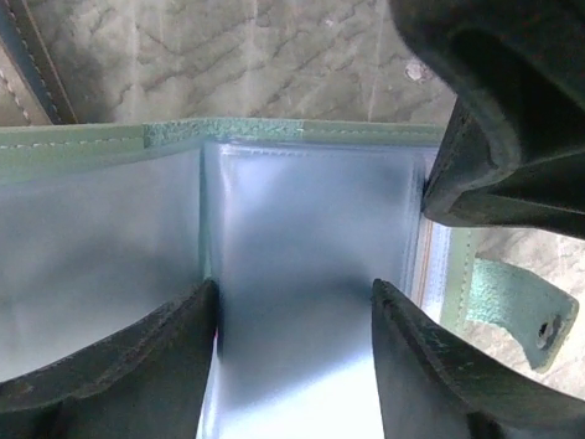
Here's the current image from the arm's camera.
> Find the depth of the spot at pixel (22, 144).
110 mm
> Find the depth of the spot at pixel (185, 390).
115 mm
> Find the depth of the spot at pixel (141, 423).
87 mm
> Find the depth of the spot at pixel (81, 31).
129 mm
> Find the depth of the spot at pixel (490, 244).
172 mm
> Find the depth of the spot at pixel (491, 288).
170 mm
